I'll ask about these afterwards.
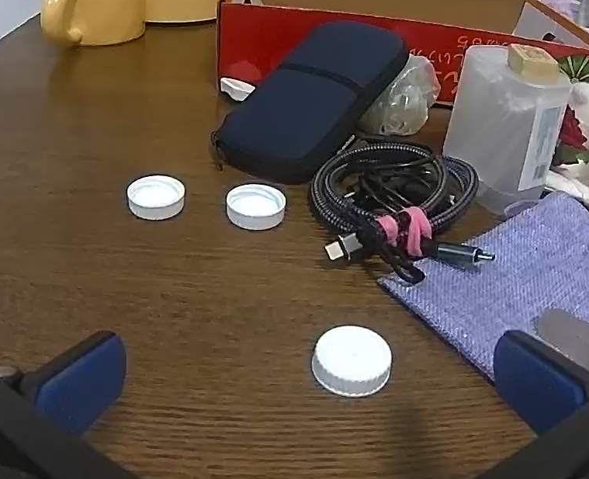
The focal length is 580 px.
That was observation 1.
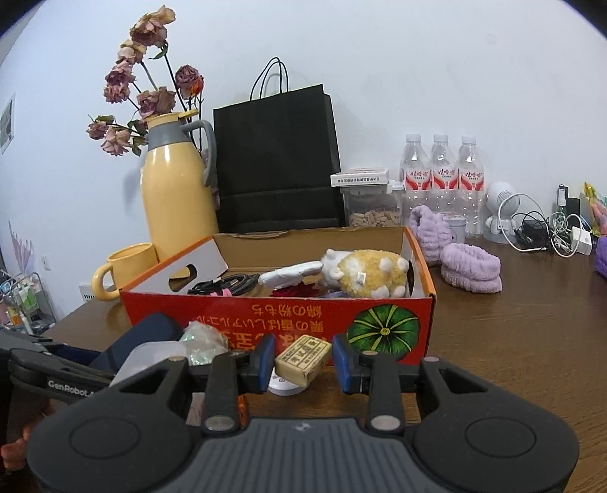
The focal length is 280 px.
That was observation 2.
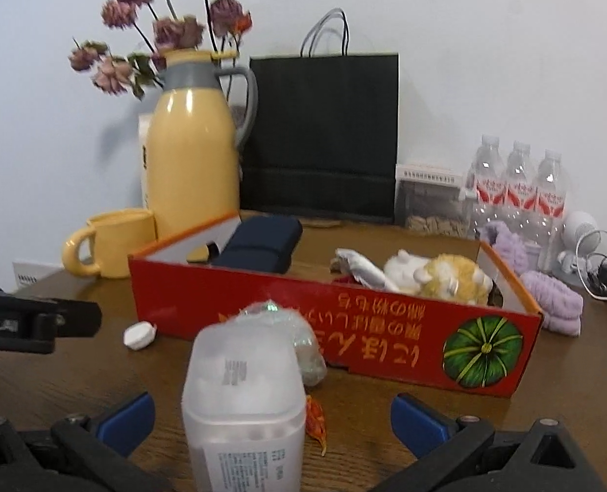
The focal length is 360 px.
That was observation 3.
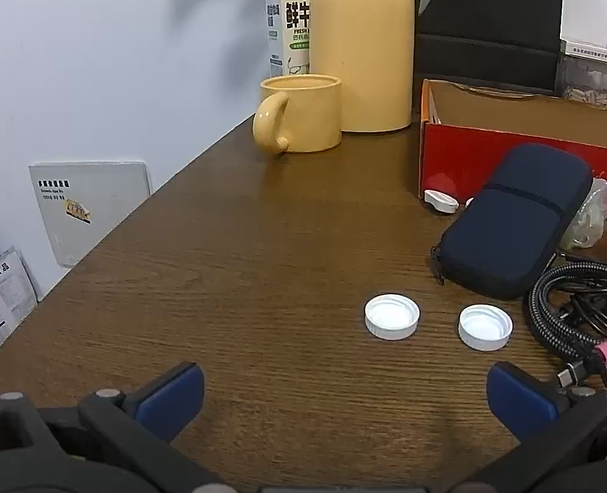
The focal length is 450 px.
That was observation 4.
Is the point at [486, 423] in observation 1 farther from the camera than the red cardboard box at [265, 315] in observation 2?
nope

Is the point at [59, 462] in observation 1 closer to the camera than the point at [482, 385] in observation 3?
yep

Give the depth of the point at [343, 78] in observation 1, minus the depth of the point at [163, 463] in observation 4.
27.5 cm

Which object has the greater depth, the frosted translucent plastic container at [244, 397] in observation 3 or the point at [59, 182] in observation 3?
the point at [59, 182] in observation 3

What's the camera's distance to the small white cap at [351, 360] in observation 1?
21.1 cm

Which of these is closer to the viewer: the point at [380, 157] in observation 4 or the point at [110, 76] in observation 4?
the point at [380, 157] in observation 4

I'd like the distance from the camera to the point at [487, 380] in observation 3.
22.7 cm

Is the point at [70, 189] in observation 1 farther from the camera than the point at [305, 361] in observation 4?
yep

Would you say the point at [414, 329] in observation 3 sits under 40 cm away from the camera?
yep

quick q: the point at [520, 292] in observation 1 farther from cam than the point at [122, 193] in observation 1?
nope

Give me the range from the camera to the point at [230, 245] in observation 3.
35.8 cm

